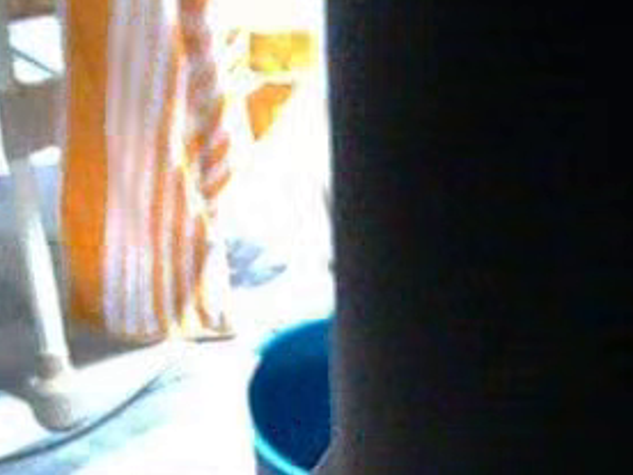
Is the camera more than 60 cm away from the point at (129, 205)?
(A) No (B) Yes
(B)
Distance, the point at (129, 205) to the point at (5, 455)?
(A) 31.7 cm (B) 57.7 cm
(A)
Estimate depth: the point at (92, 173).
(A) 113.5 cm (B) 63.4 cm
(A)
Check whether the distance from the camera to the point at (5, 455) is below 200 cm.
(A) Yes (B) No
(A)
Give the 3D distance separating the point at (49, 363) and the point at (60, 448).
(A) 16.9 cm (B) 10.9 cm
(B)
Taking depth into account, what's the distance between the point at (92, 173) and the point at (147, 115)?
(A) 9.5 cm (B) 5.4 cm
(A)
